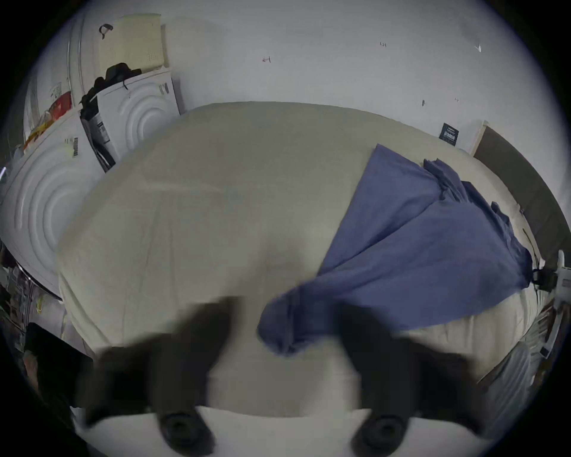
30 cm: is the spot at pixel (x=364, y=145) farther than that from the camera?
Yep
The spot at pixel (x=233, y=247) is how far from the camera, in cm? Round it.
20 cm, roughly.
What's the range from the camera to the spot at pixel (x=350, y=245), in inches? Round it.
Somewhere near 8 in.
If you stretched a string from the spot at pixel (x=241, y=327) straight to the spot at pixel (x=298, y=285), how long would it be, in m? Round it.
Around 0.07 m.
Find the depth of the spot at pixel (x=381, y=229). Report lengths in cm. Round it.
Around 21 cm.
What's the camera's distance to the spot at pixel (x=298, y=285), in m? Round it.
I'd say 0.17 m.
